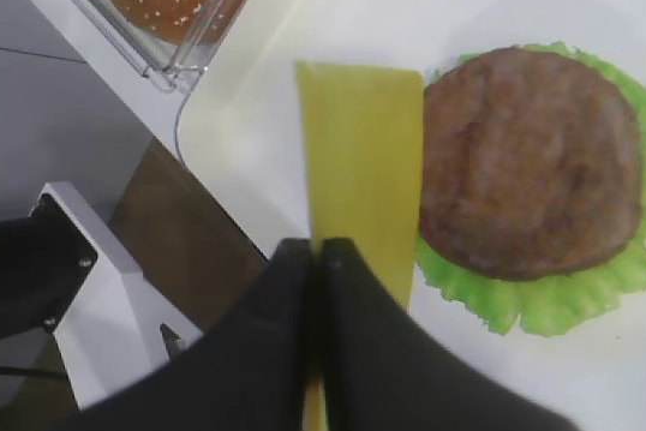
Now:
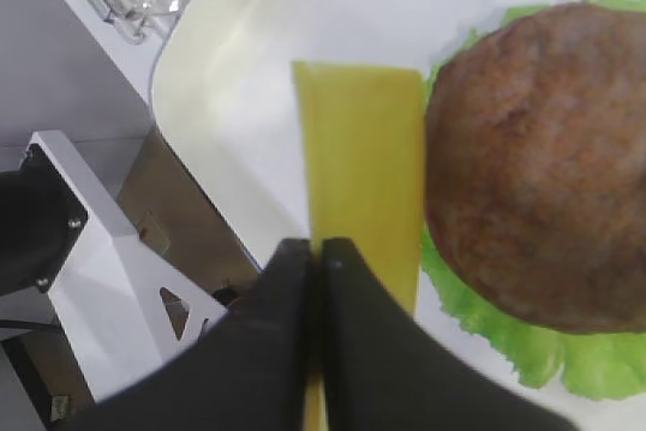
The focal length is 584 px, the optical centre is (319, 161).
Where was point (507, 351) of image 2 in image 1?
[478, 310]
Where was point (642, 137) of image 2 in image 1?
[557, 133]
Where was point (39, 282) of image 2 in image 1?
[46, 322]
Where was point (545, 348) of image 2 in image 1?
[506, 302]
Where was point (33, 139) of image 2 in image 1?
[43, 190]
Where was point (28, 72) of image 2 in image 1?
[3, 142]
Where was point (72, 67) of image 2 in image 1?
[47, 136]
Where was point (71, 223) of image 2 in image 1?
[82, 263]
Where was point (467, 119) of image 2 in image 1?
[439, 131]
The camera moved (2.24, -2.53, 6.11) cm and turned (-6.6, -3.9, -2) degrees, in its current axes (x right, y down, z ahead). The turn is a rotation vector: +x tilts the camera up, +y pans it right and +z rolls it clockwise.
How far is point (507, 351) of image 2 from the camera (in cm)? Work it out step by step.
Match in image 1: (478, 310)
Lens distortion: small
Without the rotation = (478, 310) rotated by (6.6, 3.9, 2) degrees = (513, 248)
Parallax in y = 248 - 351 = -103 px
Pixels from centre = 248 - 161 = 87 px
Depth = (focal length · move down - pixels from centre · move ahead) / parallax = (584 · (-2.53) - 87 · 6.11) / (-103) = (-1477.52 - 531.57) / (-103) = -2009.09 / (-103) = 19.5 cm
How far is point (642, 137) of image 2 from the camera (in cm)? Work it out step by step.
Match in image 1: (557, 133)
Lens distortion: small
Without the rotation = (557, 133) rotated by (6.6, 3.9, 2) degrees = (610, 72)
Parallax in y = 72 - 137 = -65 px
Pixels from centre = 72 - 161 = -89 px
Depth = (focal length · move down - pixels from centre · move ahead) / parallax = (584 · (-2.53) - (-89) · 6.11) / (-65) = (-1477.52 - (-543.79)) / (-65) = -933.73 / (-65) = 14.4 cm
